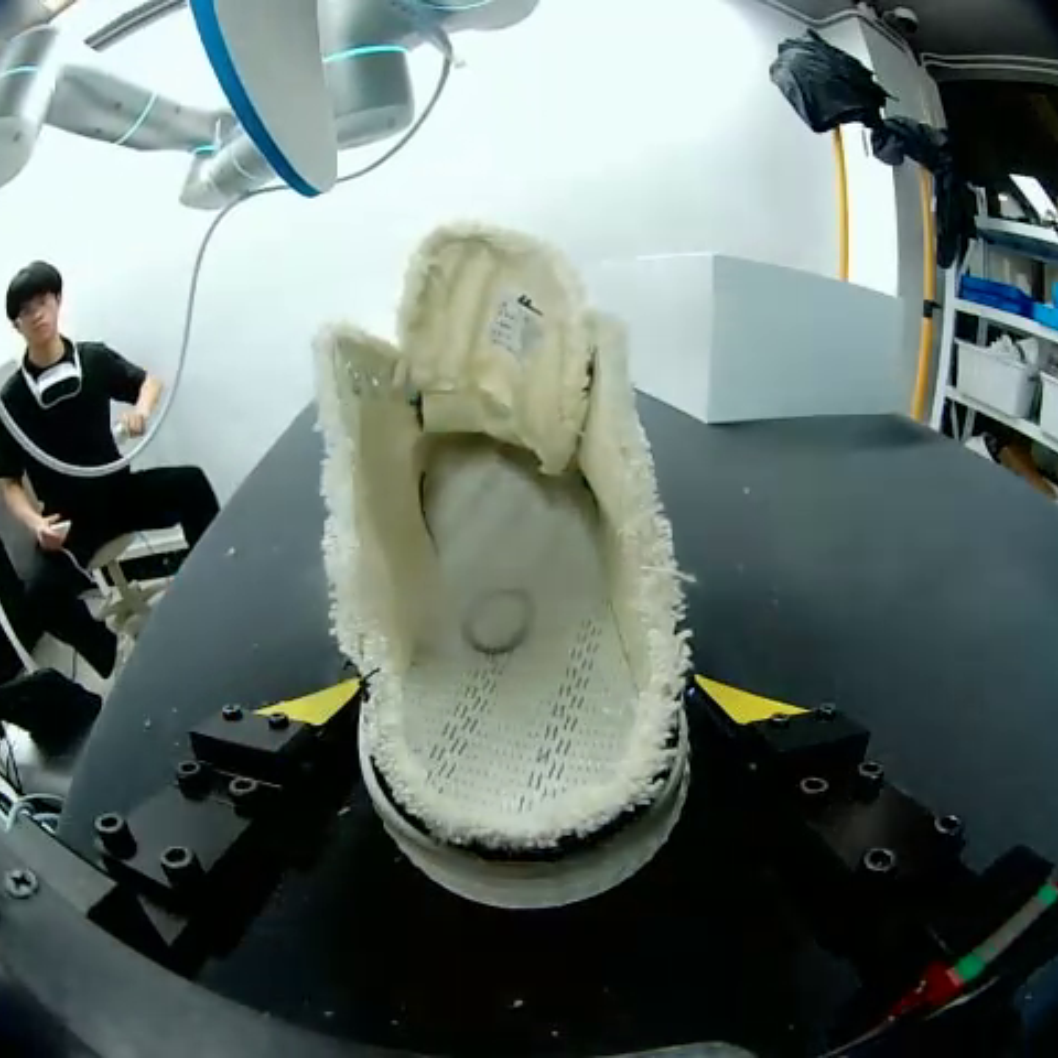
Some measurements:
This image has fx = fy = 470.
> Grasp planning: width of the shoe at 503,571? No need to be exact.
Roughly 7 centimeters
